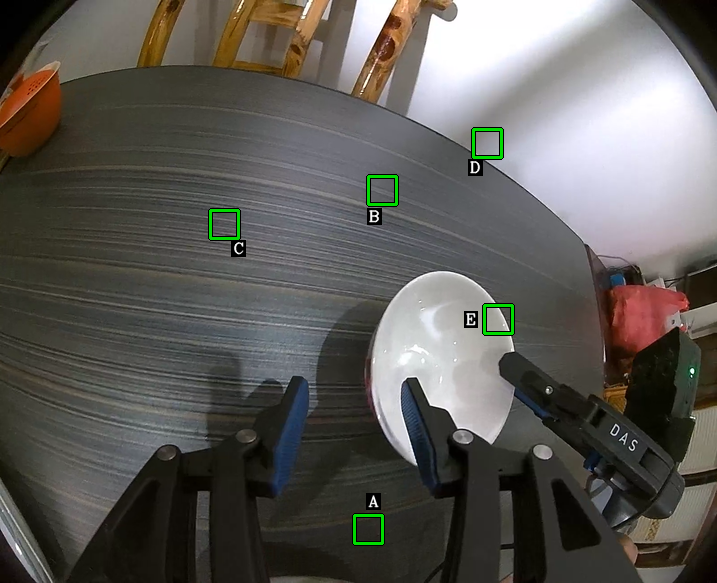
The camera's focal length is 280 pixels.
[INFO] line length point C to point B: 12.9 cm
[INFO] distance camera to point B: 21.3 cm
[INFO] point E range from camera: 16.2 cm
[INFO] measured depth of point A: 14.8 cm
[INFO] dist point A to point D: 64.8 cm
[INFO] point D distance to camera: 45.4 cm
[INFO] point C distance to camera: 15.4 cm
